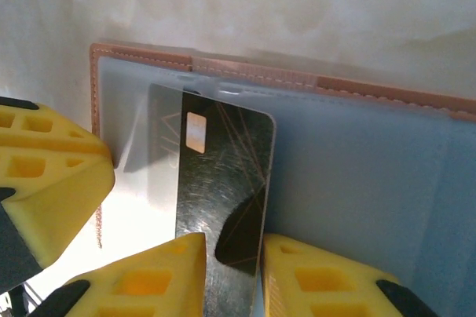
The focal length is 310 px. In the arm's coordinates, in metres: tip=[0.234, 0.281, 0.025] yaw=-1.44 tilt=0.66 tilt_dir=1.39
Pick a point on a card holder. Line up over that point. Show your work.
Card holder: pixel (377, 181)
Where the gripper would land: (233, 248)
Offset right in the picture: about 0.036 m
Offset up in the picture: about 0.028 m
Picture right, in the arm's axes = (cos(yaw), sin(yaw)) = (cos(-1.44), sin(-1.44)) = (0.130, -0.991)
Picture up, in the arm's axes = (-sin(yaw), cos(yaw)) = (0.991, 0.130)
Move = offset right * picture right + offset up * picture up = 0.036 * (0.130, -0.991) + 0.028 * (0.991, 0.130) = (0.032, -0.032) m
Target = tip + move = (0.234, 0.281) + (0.032, -0.032) = (0.266, 0.249) m
Length of the move = sqrt(0.032^2 + (-0.032)^2) = 0.045 m
Lined up before the move (within 0.02 m)? 0.045 >= 0.02, so no
